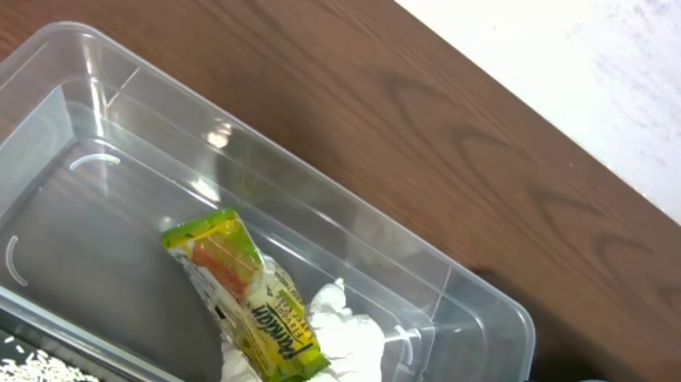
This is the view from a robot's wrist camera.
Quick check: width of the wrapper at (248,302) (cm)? Maybe 5.6 centimeters.
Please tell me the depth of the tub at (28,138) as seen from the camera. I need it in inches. The camera is 9.6 inches from the tub at (28,138).
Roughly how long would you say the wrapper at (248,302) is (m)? Around 0.128 meters, longest side.
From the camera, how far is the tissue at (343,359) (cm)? That's 30.1 centimeters.
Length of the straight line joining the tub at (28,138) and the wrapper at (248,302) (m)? 0.157 meters or so.
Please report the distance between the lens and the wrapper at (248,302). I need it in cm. About 28.9 centimeters from the camera.
